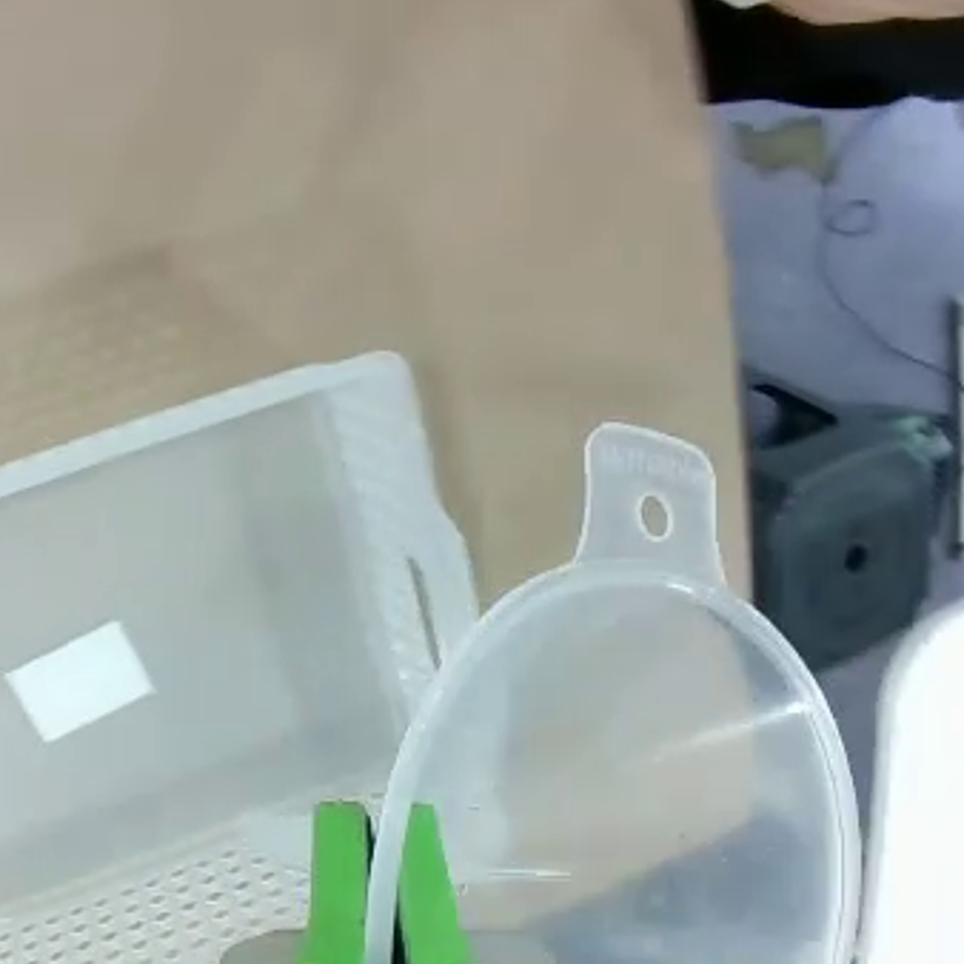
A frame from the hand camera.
Input: How long is the small white paper slip at (x=78, y=677) in reality? Answer in a sentence.
Output: The estimated length of the small white paper slip at (x=78, y=677) is 0.053 metres.
Input: Estimate the distance between the camera and the small white paper slip at (x=78, y=677). Answer in a sentence.
Output: Seen from the camera, the small white paper slip at (x=78, y=677) lies at a depth of 0.411 metres.
